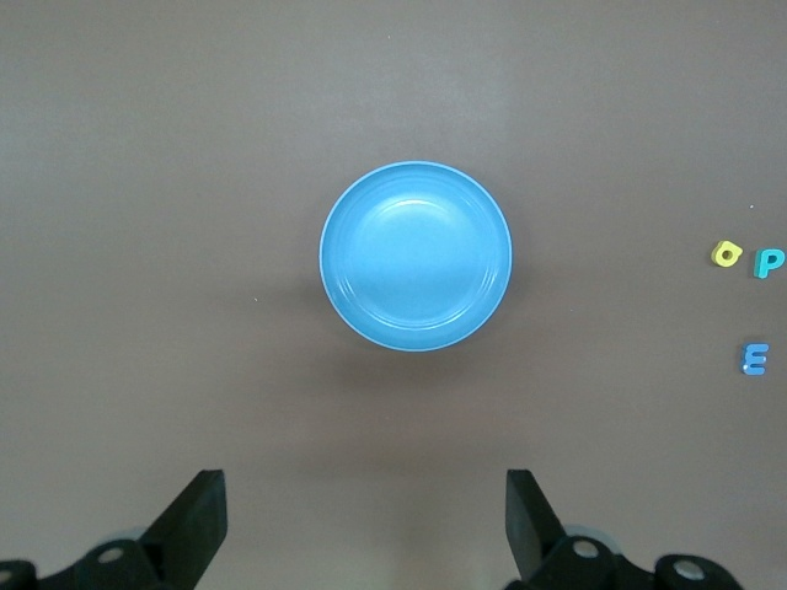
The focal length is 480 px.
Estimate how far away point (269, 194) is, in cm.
49.7
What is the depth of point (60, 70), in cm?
47.0
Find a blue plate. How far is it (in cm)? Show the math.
Position in the image: (416, 242)
Edges: (320, 256), (510, 256)
Size in pixels = 510 - 320 = 190 px
Physical size ~ 19.6 cm
Distance from the camera = focal length * physical size / size in pixels = 480 * 19.6 / 190 = 49.5 cm
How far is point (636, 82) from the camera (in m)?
0.468
